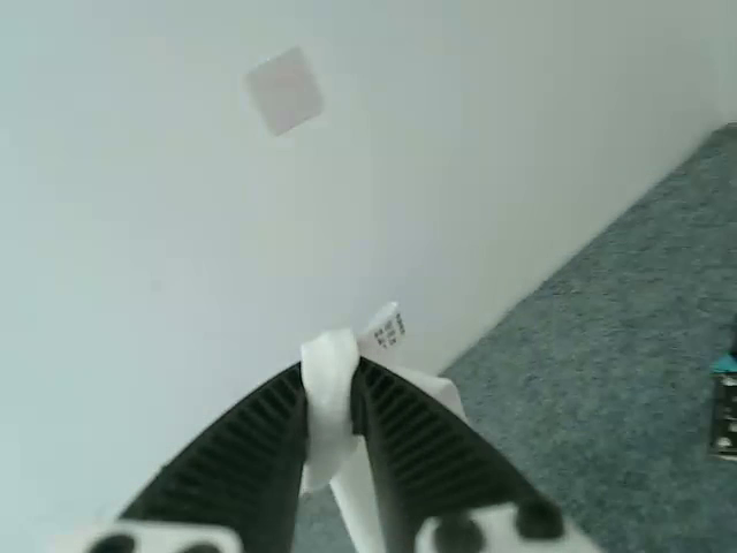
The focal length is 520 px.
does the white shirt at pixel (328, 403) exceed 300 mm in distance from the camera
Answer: Nope.
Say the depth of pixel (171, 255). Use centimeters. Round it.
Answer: Approx. 47 cm.
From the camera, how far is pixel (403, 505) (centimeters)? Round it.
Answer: Approx. 8 cm.
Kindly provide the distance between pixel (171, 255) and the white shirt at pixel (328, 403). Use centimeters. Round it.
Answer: Approx. 39 cm.
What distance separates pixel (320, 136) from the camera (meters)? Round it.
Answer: Approx. 0.50 m.
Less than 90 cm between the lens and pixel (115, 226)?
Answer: Yep.
